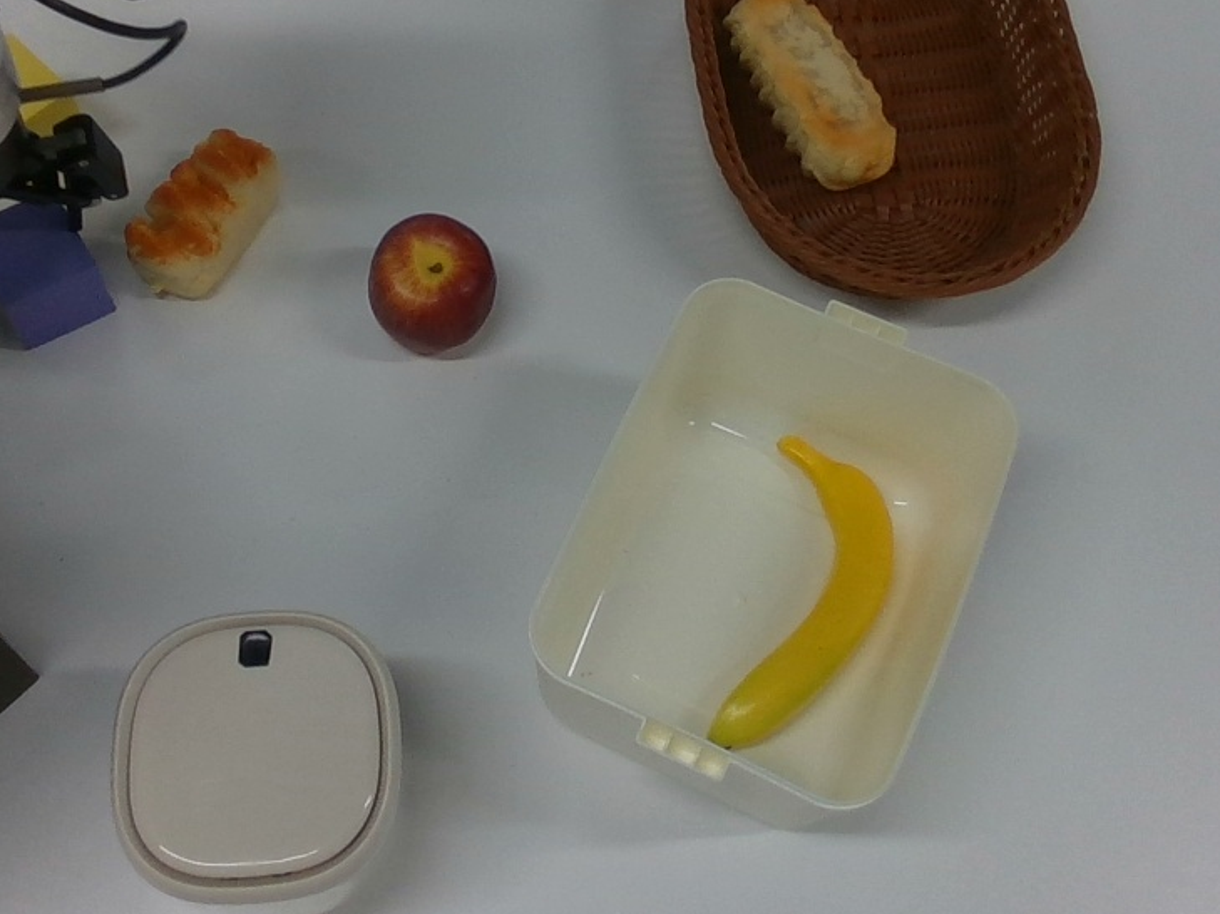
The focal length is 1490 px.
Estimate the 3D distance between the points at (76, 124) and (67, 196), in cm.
5.3
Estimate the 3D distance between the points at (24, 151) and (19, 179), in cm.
4.4
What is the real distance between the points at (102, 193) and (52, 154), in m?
0.046
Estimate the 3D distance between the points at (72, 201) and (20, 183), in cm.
4.1
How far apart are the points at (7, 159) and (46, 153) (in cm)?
4.6
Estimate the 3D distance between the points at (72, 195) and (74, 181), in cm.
1.1
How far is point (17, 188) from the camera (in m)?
0.814
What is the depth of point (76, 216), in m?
0.877
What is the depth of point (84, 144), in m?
0.805
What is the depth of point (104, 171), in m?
0.825
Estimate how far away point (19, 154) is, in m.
0.770
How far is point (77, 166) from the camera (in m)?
0.812
